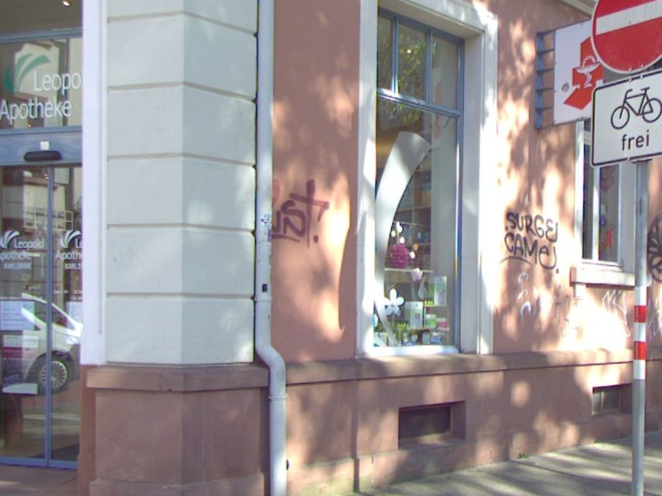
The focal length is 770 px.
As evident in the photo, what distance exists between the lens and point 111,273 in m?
4.74

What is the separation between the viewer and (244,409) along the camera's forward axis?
15.6 feet

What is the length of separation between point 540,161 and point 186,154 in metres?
3.64

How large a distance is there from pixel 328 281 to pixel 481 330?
5.73 ft

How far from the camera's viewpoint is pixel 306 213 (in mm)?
5240

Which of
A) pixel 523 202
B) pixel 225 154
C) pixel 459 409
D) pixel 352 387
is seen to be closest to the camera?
pixel 225 154

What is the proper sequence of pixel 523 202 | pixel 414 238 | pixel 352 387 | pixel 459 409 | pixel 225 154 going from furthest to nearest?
1. pixel 414 238
2. pixel 523 202
3. pixel 459 409
4. pixel 352 387
5. pixel 225 154

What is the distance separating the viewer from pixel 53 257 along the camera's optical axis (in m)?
5.82

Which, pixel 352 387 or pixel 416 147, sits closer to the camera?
pixel 352 387

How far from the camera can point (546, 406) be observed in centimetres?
688

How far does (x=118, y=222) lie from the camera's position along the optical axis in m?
4.74

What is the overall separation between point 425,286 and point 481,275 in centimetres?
49

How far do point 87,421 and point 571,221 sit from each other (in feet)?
15.7

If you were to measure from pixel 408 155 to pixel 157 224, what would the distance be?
2361mm

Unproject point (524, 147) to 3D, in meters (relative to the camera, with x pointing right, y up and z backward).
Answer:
(1.71, 0.85, -6.90)

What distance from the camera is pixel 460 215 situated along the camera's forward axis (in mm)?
6617

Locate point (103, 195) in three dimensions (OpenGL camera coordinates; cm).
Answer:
(-139, 30, -487)

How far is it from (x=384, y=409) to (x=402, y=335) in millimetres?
1894

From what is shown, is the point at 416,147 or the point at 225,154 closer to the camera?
the point at 225,154

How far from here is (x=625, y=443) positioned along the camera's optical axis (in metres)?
7.24

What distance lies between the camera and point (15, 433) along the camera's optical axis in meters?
7.35

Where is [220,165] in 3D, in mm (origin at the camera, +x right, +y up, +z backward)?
(-663, 477, -4796)
